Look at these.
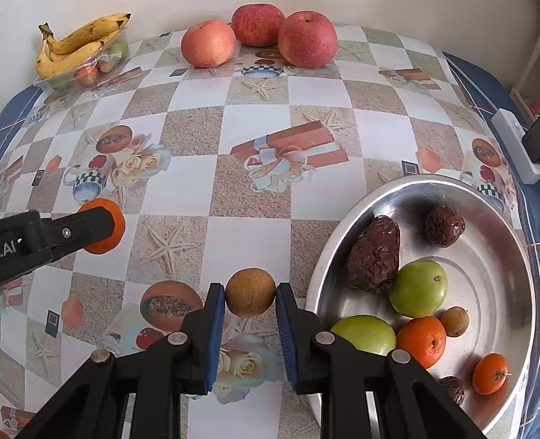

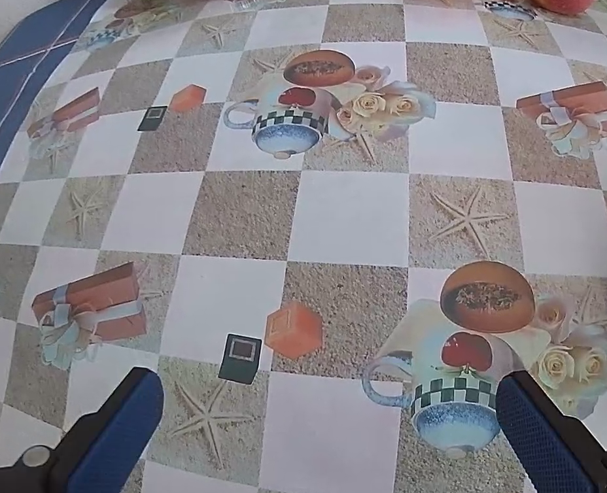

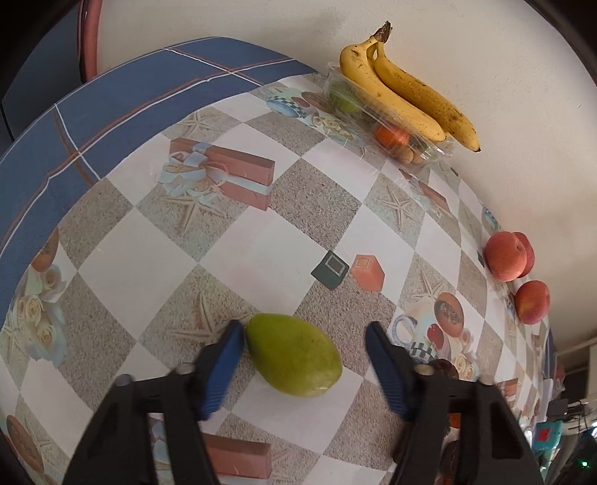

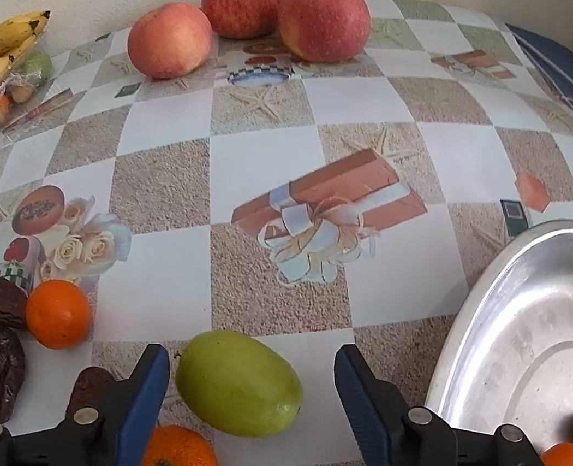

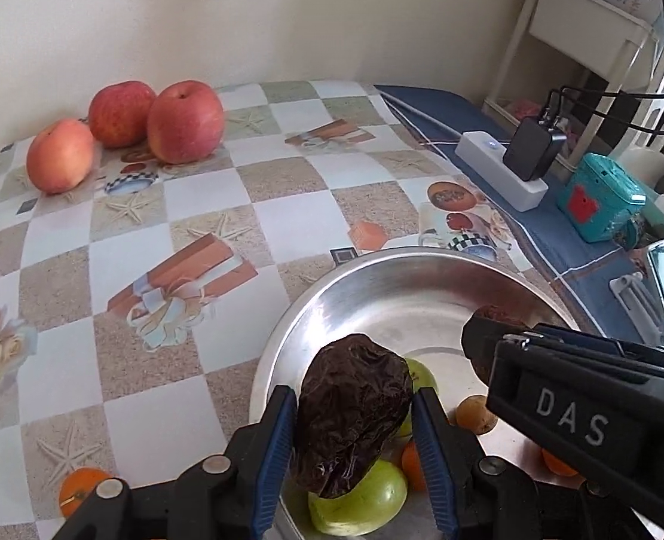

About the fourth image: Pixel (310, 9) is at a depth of 20.2 cm.
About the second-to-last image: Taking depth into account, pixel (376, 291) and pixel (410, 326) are 2.3 cm apart.
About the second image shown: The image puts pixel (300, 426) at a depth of 17.7 cm.
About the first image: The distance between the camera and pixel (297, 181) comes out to 20.4 cm.
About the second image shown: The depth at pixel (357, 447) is 16.8 cm.
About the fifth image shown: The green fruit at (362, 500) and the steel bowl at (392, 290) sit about 13.2 cm from each other.
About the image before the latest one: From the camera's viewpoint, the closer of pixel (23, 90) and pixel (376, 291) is pixel (376, 291).
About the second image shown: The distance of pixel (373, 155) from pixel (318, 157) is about 3.3 cm.
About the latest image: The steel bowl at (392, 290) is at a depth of 23.1 cm.
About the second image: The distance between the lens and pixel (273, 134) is 25.4 cm.
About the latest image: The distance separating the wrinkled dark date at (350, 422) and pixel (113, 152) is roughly 35.5 cm.
